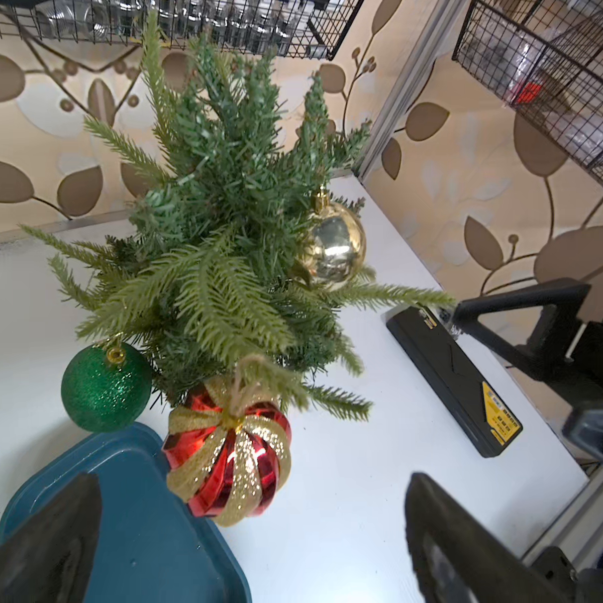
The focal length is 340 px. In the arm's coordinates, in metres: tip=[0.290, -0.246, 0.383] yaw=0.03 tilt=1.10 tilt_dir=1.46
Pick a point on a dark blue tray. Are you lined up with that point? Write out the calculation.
Dark blue tray: pixel (162, 558)
Spot straight below the gripper: (206, 520)
Gap right in the image ≈ -0.010 m
Gap up in the image ≈ -0.016 m
Image right, in the arm's axes = (cos(yaw), sin(yaw)) = (cos(0.03), sin(0.03)) = (1.000, 0.030)
Image up, in the arm's axes = (-sin(yaw), cos(yaw)) = (-0.030, 1.000)
Move = gap right · image right + gap up · image up = -0.010 · (1.000, 0.030) + (-0.016) · (-0.030, 1.000) = (-0.010, -0.016) m
Goal = tip + move = (0.290, -0.246) + (-0.010, -0.016) = (0.280, -0.262) m
Distance to move = √((-0.010)² + (-0.016)²) = 0.019 m
Lined up (within 0.02 m)? 0.019 < 0.02, so yes
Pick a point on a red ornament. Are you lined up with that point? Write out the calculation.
Red ornament: pixel (225, 448)
Spot straight below the gripper: (206, 520)
Gap right in the image ≈ 0.004 m
Gap up in the image ≈ 0.026 m
Image right, in the arm's axes = (cos(yaw), sin(yaw)) = (cos(0.03), sin(0.03)) = (1.000, 0.030)
Image up, in the arm's axes = (-sin(yaw), cos(yaw)) = (-0.030, 1.000)
Move = gap right · image right + gap up · image up = 0.004 · (1.000, 0.030) + 0.026 · (-0.030, 1.000) = (0.003, 0.026) m
Goal = tip + move = (0.290, -0.246) + (0.003, 0.026) = (0.293, -0.220) m
Distance to move = √(0.003² + 0.026²) = 0.026 m
Lined up (within 0.02 m)? 0.026 ≥ 0.02, so no
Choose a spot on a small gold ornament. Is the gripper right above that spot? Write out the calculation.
Small gold ornament: pixel (332, 258)
Spot straight below the gripper: (206, 520)
Gap right in the image ≈ 0.067 m
Gap up in the image ≈ 0.136 m
Image right, in the arm's axes = (cos(yaw), sin(yaw)) = (cos(0.03), sin(0.03)) = (1.000, 0.030)
Image up, in the arm's axes = (-sin(yaw), cos(yaw)) = (-0.030, 1.000)
Move = gap right · image right + gap up · image up = 0.067 · (1.000, 0.030) + 0.136 · (-0.030, 1.000) = (0.063, 0.138) m
Goal = tip + move = (0.290, -0.246) + (0.063, 0.138) = (0.353, -0.108) m
Distance to move = √(0.063² + 0.138²) = 0.152 m
Lined up (within 0.02 m)? 0.152 ≥ 0.02, so no
